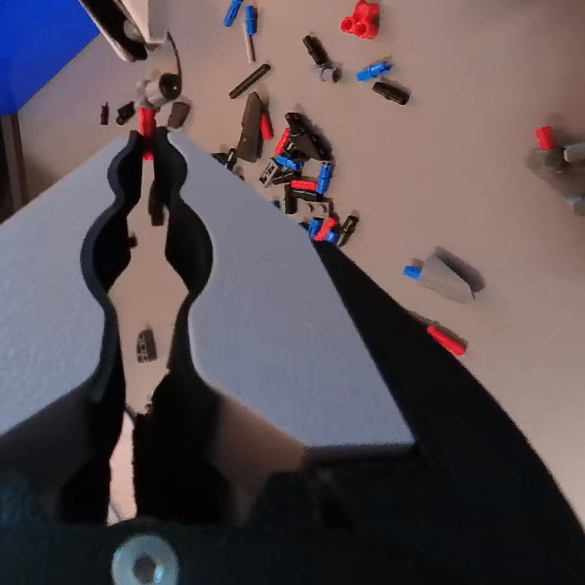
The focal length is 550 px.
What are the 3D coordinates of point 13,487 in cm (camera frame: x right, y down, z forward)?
(-3.0, 2.1, 5.7)

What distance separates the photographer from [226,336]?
0.261ft

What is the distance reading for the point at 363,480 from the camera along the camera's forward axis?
69 millimetres

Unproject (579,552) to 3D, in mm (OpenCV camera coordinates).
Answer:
(26, 24, 69)

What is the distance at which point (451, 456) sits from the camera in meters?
0.073

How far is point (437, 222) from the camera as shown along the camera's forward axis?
0.252 meters

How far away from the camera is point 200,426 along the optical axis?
7.5 centimetres

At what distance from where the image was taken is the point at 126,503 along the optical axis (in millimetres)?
454

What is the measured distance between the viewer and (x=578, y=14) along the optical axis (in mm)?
205

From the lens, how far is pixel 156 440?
0.390 metres

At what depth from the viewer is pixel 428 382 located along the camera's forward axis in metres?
0.081
